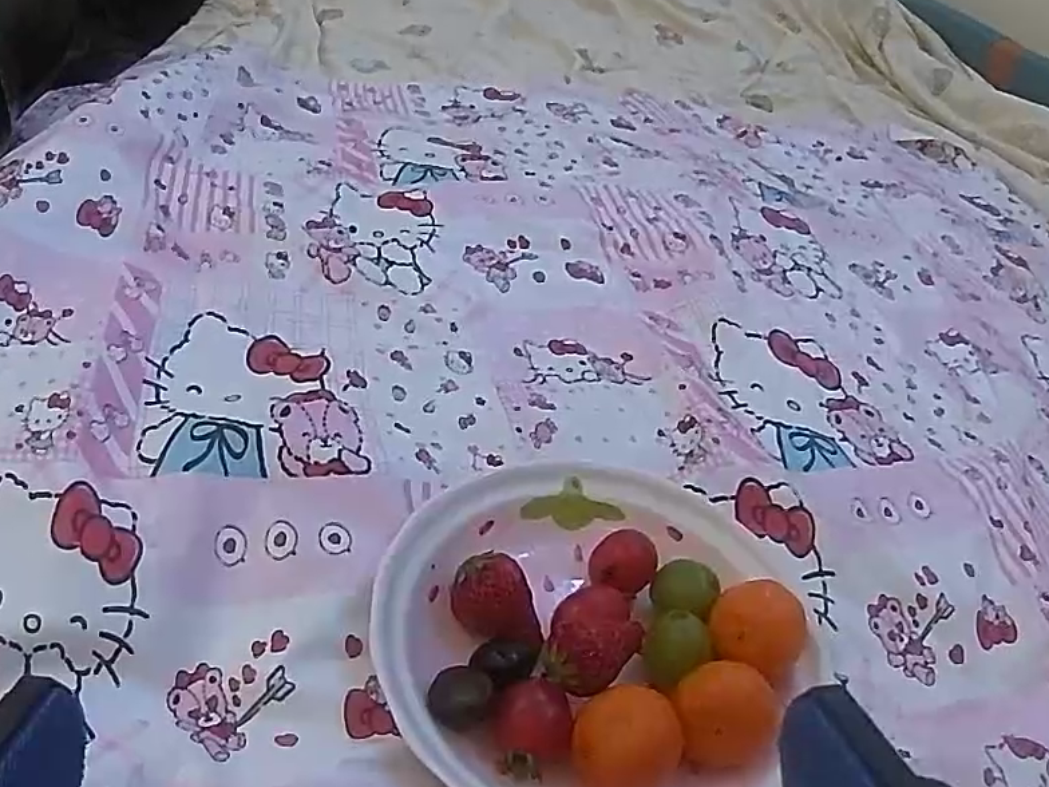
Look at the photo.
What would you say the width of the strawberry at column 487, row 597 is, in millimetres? 33 millimetres.
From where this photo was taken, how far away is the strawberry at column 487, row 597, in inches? 12.9 inches.
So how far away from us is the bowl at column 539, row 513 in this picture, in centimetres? 38.4 centimetres.
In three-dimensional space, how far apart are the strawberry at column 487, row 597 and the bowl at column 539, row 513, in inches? 2.8 inches.
